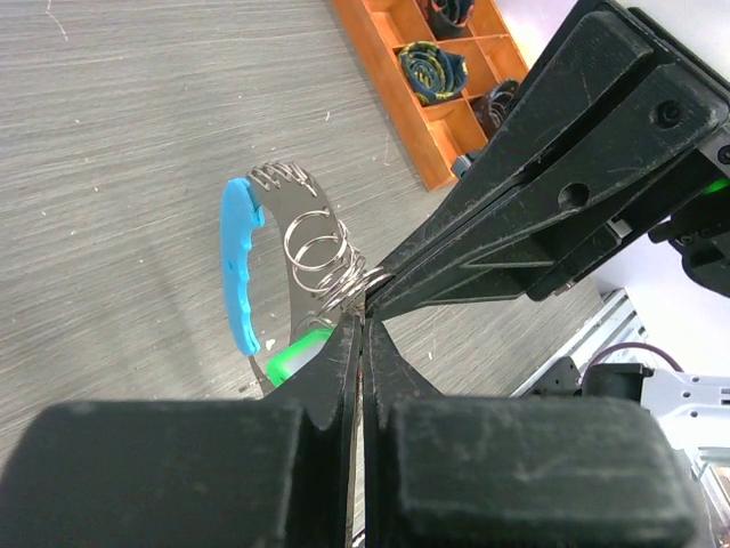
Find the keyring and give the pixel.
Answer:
[317,255]

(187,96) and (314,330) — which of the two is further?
(187,96)

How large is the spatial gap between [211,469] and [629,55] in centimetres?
15.4

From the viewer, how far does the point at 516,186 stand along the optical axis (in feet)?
0.496

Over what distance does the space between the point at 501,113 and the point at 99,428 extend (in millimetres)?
638

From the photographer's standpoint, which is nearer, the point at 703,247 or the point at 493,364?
the point at 703,247

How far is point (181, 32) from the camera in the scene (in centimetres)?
45.2

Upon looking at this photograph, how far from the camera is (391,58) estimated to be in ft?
1.743

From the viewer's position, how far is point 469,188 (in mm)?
155

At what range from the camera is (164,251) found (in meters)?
0.387

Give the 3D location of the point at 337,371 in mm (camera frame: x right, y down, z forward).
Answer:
(-6, 20, 96)

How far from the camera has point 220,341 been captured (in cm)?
39.1

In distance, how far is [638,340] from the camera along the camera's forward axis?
72.0cm

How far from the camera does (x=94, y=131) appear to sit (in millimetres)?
383

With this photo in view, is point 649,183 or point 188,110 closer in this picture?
point 649,183

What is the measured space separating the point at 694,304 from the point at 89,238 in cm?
79.3

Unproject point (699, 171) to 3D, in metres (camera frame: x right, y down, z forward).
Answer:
(0.112, -0.035, 0.148)

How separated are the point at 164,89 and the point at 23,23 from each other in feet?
0.379
